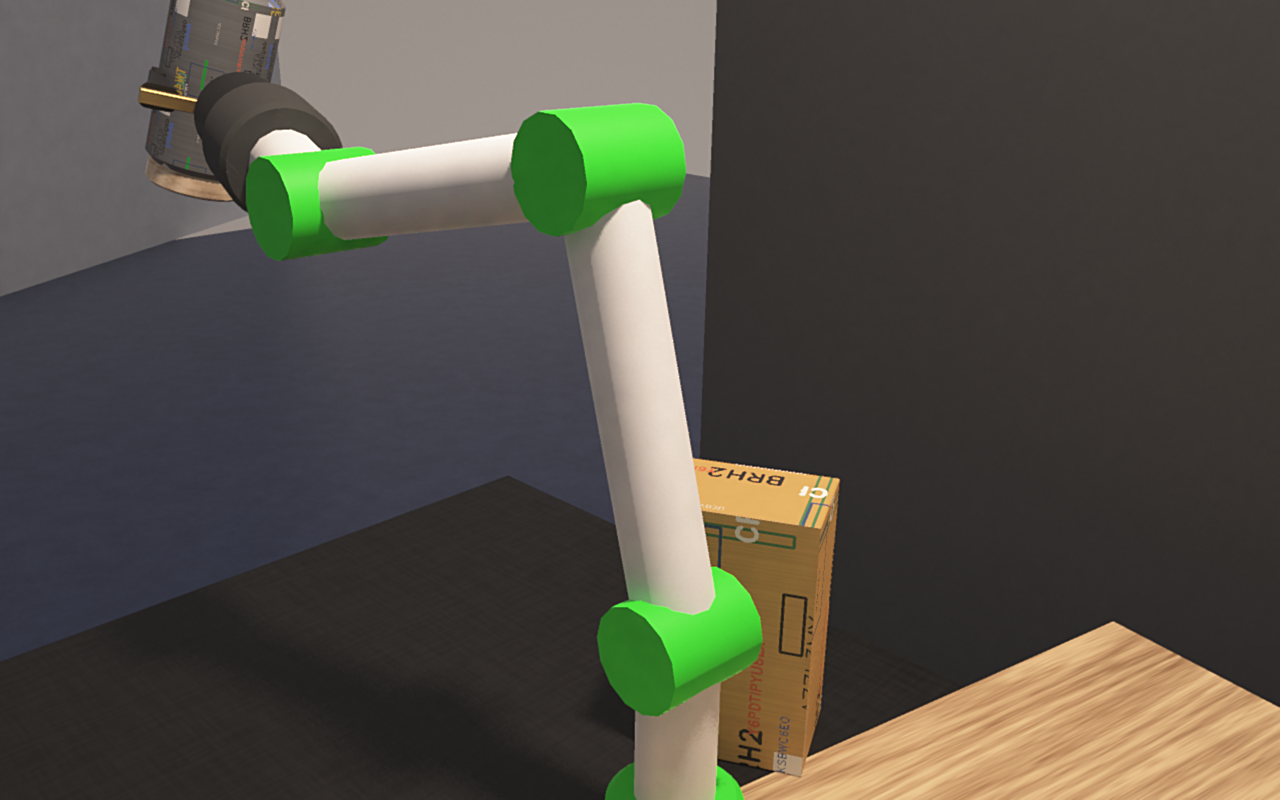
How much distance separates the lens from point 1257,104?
78.7 cm

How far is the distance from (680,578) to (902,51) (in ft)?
2.000

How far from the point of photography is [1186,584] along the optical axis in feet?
2.962

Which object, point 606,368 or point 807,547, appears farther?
point 807,547

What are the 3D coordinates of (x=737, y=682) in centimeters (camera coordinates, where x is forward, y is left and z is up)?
(64.0, -5.4, -15.7)

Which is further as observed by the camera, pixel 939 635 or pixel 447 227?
pixel 939 635

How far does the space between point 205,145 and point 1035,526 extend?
2.350 feet

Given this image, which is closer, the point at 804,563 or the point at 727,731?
the point at 804,563

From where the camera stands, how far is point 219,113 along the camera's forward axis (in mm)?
665

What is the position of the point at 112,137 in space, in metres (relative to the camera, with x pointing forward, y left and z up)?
(4.298, 1.971, 0.981)

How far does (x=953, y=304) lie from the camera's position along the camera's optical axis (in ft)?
3.238

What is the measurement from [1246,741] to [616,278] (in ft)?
1.596

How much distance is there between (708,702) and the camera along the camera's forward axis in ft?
1.787

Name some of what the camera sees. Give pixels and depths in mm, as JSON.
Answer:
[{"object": "jar", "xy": [193, 63], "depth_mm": 764}]

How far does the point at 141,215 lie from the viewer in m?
4.498

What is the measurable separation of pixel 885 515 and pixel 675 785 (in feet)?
1.914

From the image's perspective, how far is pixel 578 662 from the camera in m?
0.753

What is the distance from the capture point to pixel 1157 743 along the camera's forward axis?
0.682m
